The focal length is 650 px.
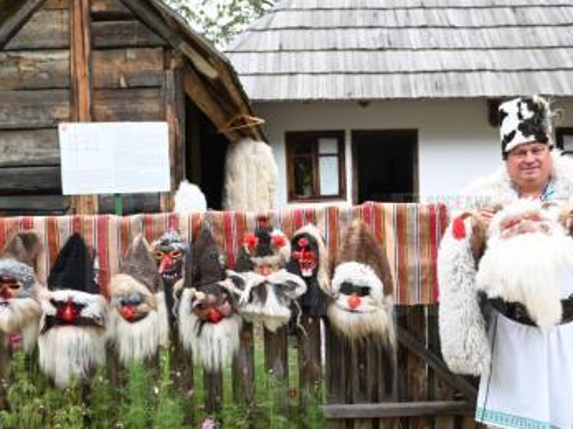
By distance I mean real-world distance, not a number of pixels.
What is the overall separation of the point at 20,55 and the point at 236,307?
3388 millimetres

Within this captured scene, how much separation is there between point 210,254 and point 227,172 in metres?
3.98

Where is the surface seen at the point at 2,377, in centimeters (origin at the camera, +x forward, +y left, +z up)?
(329, 142, -82)

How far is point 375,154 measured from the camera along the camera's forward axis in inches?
543

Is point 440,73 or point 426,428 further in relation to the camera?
point 440,73

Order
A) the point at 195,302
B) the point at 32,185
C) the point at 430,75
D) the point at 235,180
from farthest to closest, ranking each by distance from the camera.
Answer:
the point at 430,75 > the point at 235,180 > the point at 32,185 > the point at 195,302

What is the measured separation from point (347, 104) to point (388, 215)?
7325 millimetres

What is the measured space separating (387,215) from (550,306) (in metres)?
1.06

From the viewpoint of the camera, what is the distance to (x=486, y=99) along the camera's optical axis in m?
10.2

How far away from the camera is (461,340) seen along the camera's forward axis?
110 inches

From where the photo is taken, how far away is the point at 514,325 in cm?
276

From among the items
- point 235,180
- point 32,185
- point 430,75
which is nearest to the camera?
point 32,185

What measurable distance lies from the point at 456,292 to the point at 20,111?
13.2ft

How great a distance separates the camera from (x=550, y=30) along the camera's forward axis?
10647 millimetres

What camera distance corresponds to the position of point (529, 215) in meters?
2.55

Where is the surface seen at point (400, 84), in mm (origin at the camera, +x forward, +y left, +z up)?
(9803, -1705, 1918)

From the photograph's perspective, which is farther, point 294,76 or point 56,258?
point 294,76

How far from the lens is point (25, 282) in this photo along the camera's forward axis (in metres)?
3.14

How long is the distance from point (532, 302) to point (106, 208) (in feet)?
12.5

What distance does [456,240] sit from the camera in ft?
9.30

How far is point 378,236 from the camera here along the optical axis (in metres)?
3.29

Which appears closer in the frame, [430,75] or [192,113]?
[192,113]

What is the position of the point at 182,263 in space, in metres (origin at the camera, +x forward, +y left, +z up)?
(3.21, 0.51, -0.24)
